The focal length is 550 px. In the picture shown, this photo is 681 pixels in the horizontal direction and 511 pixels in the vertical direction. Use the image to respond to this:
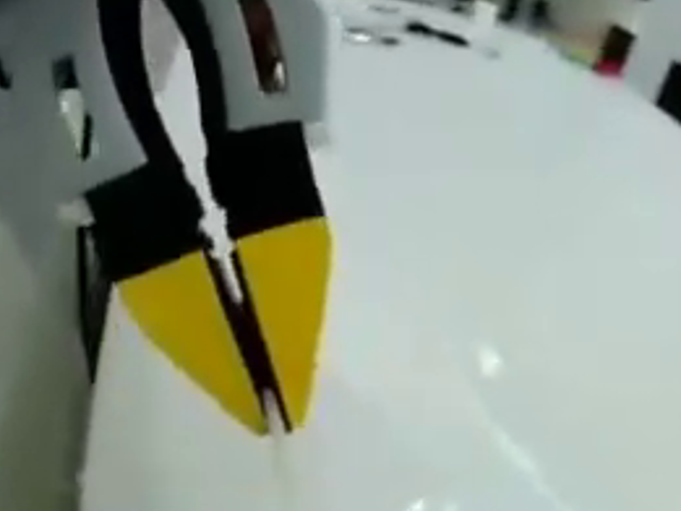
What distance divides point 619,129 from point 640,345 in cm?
67.8

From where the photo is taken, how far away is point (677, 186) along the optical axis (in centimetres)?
71.9

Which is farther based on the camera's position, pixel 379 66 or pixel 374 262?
pixel 379 66

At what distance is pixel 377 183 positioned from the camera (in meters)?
0.442

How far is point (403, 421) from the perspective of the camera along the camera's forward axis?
0.248m

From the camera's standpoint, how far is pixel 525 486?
0.756 ft

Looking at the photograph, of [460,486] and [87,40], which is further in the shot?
[460,486]

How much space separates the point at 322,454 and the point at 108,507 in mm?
93

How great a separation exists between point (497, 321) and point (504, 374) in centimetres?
4.6

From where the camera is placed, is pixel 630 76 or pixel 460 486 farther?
pixel 630 76

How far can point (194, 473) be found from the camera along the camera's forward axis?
7.95 inches

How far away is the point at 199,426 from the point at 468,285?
0.201m

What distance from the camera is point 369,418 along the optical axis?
0.245m

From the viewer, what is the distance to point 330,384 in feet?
0.844

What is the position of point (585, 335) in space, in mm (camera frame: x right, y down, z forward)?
(164, 46, 341)

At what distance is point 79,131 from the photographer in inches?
4.39

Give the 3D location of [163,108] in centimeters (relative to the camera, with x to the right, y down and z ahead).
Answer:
(-16.4, -14.7, 49.6)

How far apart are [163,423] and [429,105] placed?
0.541 meters

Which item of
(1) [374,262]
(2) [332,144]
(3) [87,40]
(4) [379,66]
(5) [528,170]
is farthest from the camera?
(4) [379,66]

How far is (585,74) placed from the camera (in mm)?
1325

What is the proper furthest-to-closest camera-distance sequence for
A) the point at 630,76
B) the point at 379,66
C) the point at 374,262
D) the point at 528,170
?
the point at 630,76 → the point at 379,66 → the point at 528,170 → the point at 374,262

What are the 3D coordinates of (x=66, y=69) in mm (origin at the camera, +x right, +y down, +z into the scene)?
(-60, -46, 111)

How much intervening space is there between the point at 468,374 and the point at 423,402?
0.121 ft
